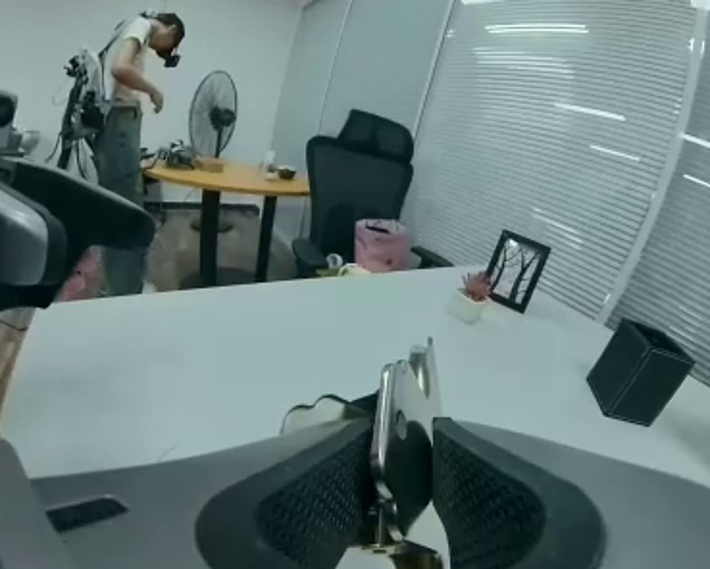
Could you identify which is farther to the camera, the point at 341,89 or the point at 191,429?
the point at 341,89

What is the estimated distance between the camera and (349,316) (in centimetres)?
41.7

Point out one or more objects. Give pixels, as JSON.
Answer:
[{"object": "clip", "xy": [403, 431]}, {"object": "person", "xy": [129, 150]}]

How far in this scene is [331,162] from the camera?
3.810 ft

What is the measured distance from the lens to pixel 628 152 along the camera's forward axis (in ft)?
1.951

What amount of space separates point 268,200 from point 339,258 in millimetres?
708

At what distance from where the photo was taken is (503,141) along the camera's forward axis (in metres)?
0.943

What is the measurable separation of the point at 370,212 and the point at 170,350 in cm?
110.9

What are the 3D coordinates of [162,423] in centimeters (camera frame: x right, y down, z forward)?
(-15.8, 11.1, 20.7)

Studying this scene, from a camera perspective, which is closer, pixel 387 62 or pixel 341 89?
pixel 387 62

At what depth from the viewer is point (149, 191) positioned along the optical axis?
8.701 ft

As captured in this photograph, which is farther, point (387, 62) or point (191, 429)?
point (387, 62)

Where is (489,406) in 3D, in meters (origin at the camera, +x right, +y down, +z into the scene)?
(0.146, 0.138, 0.288)

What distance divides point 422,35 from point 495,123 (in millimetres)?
729

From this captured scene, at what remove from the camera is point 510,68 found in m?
0.865

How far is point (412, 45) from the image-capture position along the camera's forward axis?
1248 millimetres

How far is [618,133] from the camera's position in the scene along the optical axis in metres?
0.607

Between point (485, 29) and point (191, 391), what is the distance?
1.517 metres
